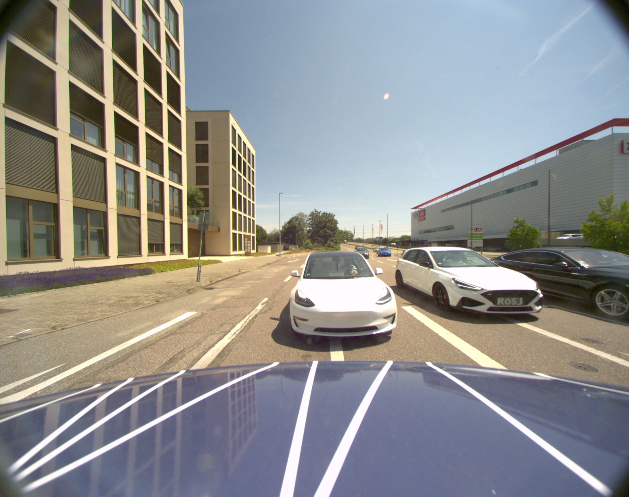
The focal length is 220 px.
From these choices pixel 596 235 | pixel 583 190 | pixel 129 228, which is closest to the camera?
pixel 129 228

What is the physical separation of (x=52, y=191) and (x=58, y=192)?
230mm

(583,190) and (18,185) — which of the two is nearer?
(18,185)

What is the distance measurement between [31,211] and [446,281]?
18.2 metres

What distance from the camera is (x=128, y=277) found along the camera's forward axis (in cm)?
1143

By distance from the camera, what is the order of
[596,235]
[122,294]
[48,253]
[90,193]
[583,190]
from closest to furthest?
[122,294] → [48,253] → [90,193] → [596,235] → [583,190]

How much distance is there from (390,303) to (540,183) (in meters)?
95.0

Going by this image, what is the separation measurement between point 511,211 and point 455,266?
97.3 metres

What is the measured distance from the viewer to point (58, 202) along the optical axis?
11.9 m

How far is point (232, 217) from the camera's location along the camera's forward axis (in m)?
35.6

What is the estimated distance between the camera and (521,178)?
243 ft

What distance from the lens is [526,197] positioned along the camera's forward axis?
71966mm

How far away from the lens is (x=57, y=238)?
12.0 meters

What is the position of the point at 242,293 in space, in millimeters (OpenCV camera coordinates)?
(-2884, 1679, 8743)

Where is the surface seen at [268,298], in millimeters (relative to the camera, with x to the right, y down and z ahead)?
(-1613, 1628, 7602)

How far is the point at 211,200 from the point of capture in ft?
115

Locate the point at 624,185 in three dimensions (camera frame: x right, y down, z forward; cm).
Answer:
(7041, -1483, 5033)

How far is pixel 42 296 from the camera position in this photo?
7787mm

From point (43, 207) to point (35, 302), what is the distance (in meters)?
8.09

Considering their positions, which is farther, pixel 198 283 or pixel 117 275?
pixel 117 275

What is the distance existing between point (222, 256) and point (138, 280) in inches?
963

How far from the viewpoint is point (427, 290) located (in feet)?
18.4

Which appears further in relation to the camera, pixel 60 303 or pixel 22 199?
pixel 22 199
